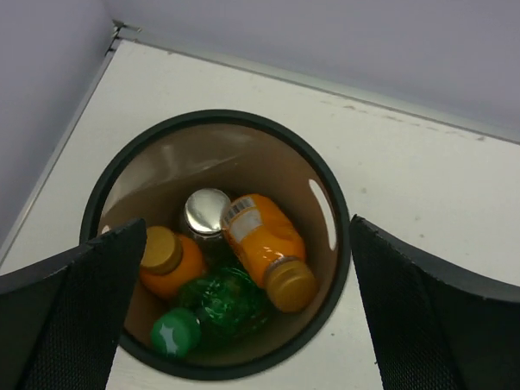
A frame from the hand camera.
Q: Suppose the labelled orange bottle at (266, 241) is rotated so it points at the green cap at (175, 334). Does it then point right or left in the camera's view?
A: left
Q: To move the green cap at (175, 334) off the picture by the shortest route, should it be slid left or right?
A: left
